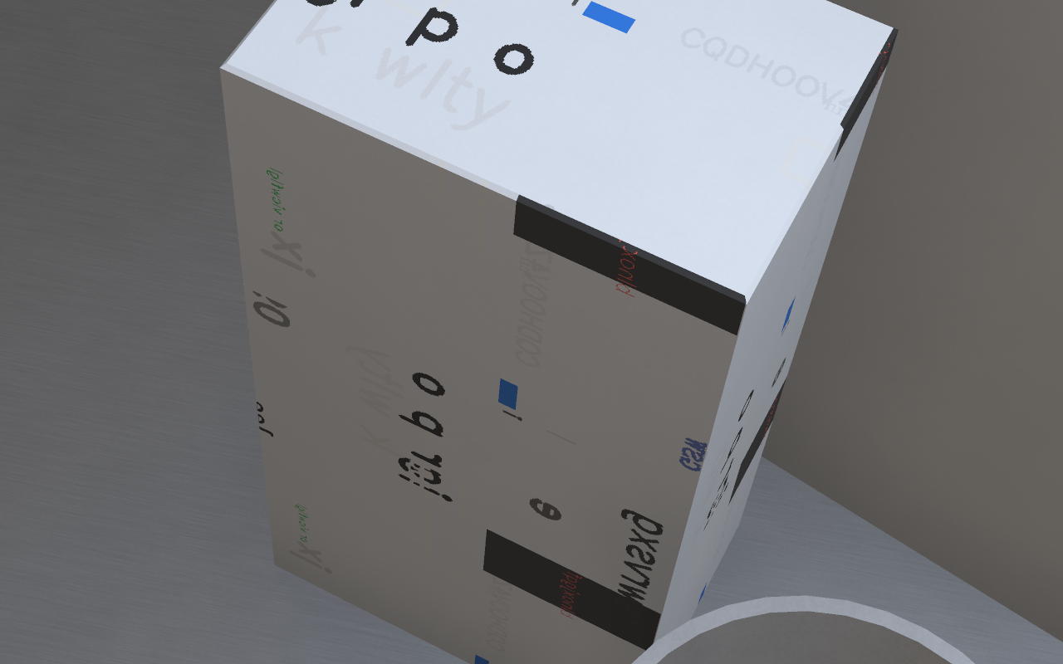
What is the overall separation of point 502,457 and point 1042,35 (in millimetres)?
124

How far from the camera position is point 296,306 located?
1.190 feet

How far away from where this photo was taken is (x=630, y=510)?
0.361 metres

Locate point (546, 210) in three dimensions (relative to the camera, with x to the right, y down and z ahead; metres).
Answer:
(0.002, -0.019, 0.302)

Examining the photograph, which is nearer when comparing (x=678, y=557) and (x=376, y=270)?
(x=376, y=270)

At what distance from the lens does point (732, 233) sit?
0.990ft

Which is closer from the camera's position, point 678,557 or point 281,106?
point 281,106

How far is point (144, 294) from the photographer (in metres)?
0.504

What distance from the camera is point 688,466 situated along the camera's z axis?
340mm

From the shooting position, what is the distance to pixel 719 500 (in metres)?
0.398

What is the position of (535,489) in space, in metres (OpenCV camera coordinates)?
(0.001, 0.030, 0.373)

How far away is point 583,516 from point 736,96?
0.310ft

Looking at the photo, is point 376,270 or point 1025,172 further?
point 1025,172

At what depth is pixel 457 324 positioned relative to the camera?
0.340m

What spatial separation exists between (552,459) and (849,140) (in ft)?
0.263

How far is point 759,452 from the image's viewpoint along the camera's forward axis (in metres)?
0.440

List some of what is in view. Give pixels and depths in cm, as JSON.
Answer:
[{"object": "box", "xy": [531, 295], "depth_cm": 32.2}]

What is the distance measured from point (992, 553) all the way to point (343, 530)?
15.1cm
